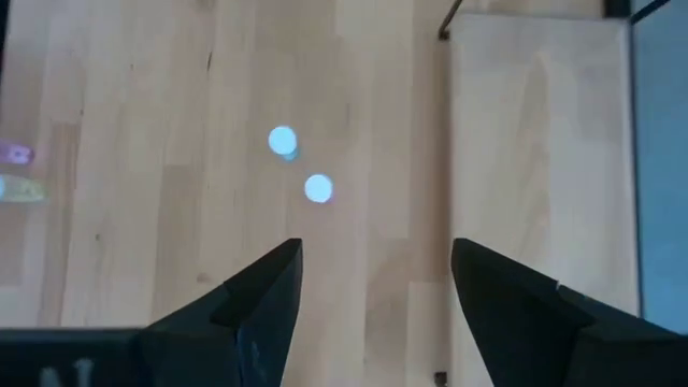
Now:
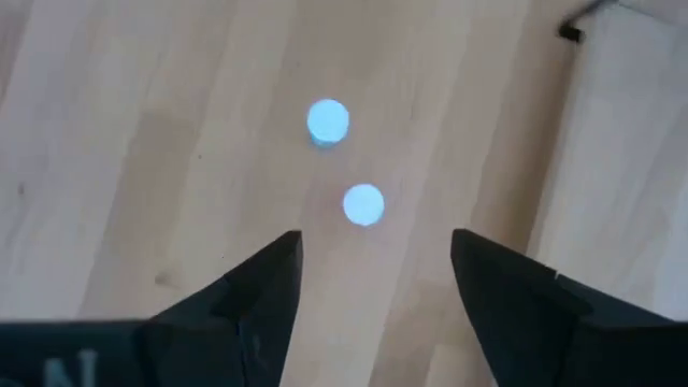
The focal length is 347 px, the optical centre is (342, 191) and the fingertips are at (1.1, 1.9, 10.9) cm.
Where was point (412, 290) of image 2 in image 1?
[379, 247]
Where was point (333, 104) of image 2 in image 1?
[281, 128]
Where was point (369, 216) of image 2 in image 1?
[324, 195]
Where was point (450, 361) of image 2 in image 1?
[423, 293]
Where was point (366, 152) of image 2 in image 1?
[318, 154]
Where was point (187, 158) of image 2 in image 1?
[200, 190]
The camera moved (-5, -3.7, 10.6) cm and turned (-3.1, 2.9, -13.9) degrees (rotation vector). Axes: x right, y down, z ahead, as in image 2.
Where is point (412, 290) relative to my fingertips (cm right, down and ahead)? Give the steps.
Same point in image 1: (379, 247)
Lens distortion: small
Corrected for the turn = (379, 247) rotated by (3.1, -2.9, 13.9) degrees = (349, 233)
Parallax in x = 349 - 412 = -63 px
Pixels from centre = 349 - 342 = 7 px
Depth = (focal length * move right - pixels from centre * move ahead) / parallax = (347 * (-5) - 7 * 10.6) / (-63) = (-1735 - 74.2) / (-63) = -1809.2 / (-63) = 28.7 cm
Right of the camera = (x - centre x) * depth / focal length = (412 - 342) * 28.7 / 347 = 5.8 cm
Down from the camera = (y - centre y) * depth / focal length = (290 - 191) * 28.7 / 347 = 8.2 cm
Offset = (right, down, depth) - fingertips = (5.8, 8.2, 28.7) - (1.1, 1.9, 10.9) = (4.7, 6.3, 17.8) cm
Between the fingers? no
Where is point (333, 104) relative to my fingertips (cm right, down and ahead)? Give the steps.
Same point in image 1: (281, 128)
Lens distortion: small
Corrected for the turn = (281, 128) rotated by (3.1, -2.9, 13.9) degrees = (282, 93)
Parallax in x = 282 - 333 = -51 px
Pixels from centre = 282 - 342 = -60 px
Depth = (focal length * move right - pixels from centre * move ahead) / parallax = (347 * (-5) - (-60) * 10.6) / (-51) = (-1735 - (-636)) / (-51) = -1099 / (-51) = 21.5 cm
Right of the camera = (x - centre x) * depth / focal length = (333 - 342) * 21.5 / 347 = -0.6 cm
Down from the camera = (y - centre y) * depth / focal length = (104 - 191) * 21.5 / 347 = -5.4 cm
Offset = (right, down, depth) - fingertips = (-0.6, -5.4, 21.5) - (1.1, 1.9, 10.9) = (-1.7, -7.3, 10.6) cm
Between the fingers? no
